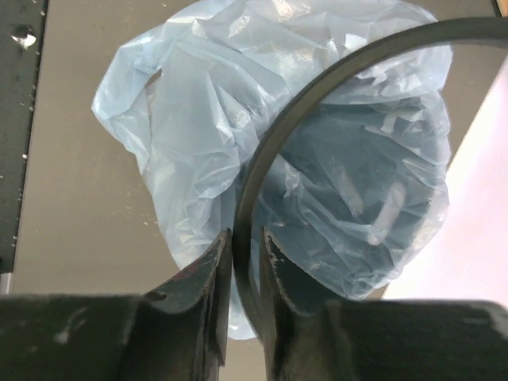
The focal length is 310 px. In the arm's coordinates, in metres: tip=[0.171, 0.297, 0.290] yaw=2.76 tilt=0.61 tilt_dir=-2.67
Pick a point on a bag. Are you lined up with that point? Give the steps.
Bag: pixel (199, 119)
Going straight down, the gripper lands at: (221, 206)
Gap right in the picture ~ -0.007 m
Gap up in the picture ~ 0.048 m
Picture right, in the arm's axes = (cos(yaw), sin(yaw)) = (cos(2.76), sin(2.76)) = (-0.928, 0.372)
Picture up, in the arm's axes = (-sin(yaw), cos(yaw)) = (-0.372, -0.928)
Move = gap right * picture right + gap up * picture up = -0.007 * (-0.928, 0.372) + 0.048 * (-0.372, -0.928) = (-0.011, -0.047) m
Goal = tip + move = (0.171, 0.297) + (-0.011, -0.047) = (0.160, 0.250) m
Distance to move = sqrt((-0.011)**2 + (-0.047)**2) = 0.048 m
Lined up (within 0.02 m)? 0.048 >= 0.02, so no
